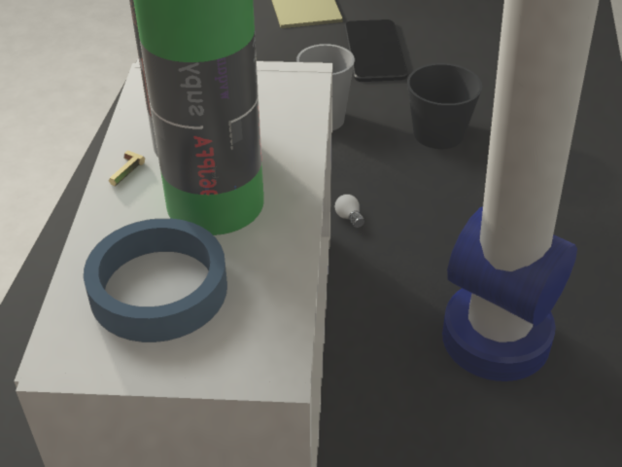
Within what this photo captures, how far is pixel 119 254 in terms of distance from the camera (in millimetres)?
628

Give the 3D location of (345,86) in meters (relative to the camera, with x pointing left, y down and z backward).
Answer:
(-0.043, -0.182, -1.086)

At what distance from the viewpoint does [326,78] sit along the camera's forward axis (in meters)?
0.81

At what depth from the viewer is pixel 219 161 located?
61.2 centimetres

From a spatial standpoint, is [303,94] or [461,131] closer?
[303,94]

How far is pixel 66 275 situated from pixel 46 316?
3.9cm

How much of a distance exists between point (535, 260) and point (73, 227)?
384mm

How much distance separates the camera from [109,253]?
0.62 metres

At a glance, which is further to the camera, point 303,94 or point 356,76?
point 356,76

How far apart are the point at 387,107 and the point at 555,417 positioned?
0.51m

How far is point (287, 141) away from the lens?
74.3 centimetres

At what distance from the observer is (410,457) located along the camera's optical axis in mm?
778

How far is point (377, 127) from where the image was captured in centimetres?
113.4

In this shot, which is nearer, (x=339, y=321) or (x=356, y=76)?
(x=339, y=321)

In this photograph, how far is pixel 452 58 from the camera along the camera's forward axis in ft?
4.11

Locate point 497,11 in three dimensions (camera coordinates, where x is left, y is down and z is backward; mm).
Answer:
(-286, -341, -1351)

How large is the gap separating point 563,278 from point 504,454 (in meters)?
0.17
